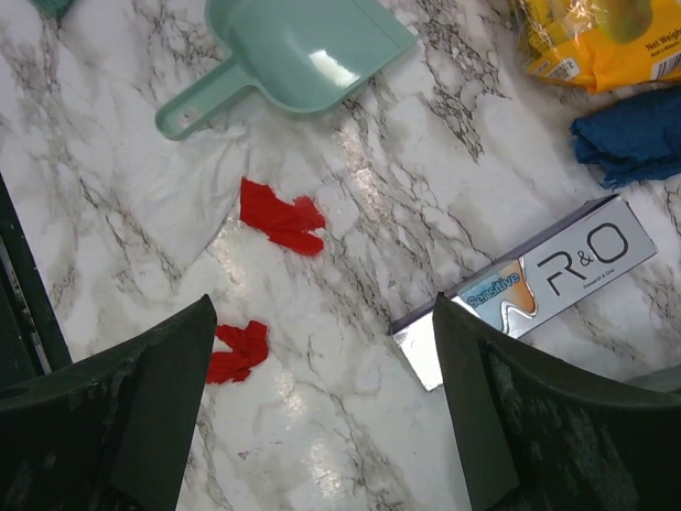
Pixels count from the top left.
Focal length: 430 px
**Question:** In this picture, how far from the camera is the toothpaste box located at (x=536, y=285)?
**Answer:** I'd say 0.297 meters.

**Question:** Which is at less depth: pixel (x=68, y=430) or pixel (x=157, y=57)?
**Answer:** That would be pixel (x=68, y=430).

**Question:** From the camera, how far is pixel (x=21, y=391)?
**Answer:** Pixel (x=21, y=391) sits about 0.078 meters away.

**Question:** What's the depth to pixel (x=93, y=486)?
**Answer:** Its depth is about 0.079 meters.

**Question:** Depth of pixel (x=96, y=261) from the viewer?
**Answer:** The depth is 0.368 meters.

